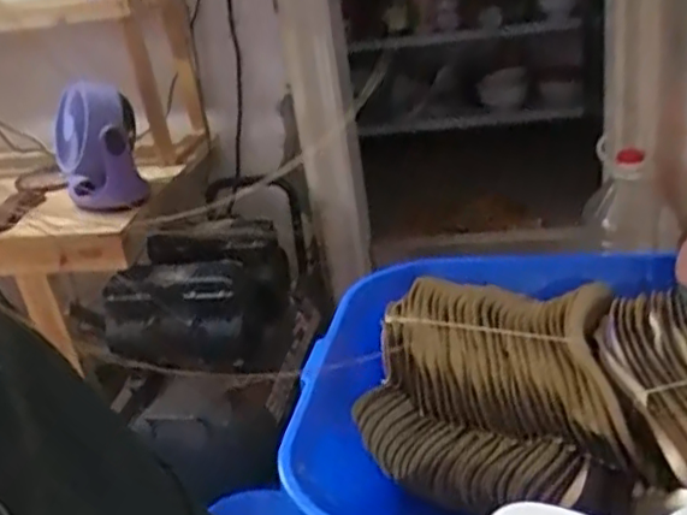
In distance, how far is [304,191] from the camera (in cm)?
189.6

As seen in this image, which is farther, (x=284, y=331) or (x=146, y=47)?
(x=284, y=331)

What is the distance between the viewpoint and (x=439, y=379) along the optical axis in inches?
29.07

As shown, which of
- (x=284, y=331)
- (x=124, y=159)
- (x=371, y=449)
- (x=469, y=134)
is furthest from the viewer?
(x=469, y=134)

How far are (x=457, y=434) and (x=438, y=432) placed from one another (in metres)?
0.019

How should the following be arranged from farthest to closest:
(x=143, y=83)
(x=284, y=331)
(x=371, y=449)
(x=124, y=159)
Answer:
(x=284, y=331), (x=143, y=83), (x=124, y=159), (x=371, y=449)

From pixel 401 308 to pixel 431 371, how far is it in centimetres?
13.1

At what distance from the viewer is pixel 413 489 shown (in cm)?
75.6

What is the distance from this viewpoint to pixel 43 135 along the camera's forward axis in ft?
5.446

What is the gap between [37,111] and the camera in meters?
1.652

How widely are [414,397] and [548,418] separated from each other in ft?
0.430

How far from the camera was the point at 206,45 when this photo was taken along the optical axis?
168.8cm

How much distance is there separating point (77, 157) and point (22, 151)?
0.327 m

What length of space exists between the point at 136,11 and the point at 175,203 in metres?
0.410

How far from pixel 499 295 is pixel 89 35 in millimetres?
1144

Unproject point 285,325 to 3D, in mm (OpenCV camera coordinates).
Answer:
(-138, 162, 1804)

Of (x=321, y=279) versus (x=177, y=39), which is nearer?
(x=177, y=39)

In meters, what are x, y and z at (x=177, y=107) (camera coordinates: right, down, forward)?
(-0.377, -0.340, 1.716)

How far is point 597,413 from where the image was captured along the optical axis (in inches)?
27.68

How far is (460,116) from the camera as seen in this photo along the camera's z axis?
9.154 feet

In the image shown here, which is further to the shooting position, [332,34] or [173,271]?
[332,34]

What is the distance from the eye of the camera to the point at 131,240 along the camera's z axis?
4.894 feet

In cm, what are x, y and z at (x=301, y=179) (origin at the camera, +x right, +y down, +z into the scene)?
(-10.4, -19.1, 186.4)
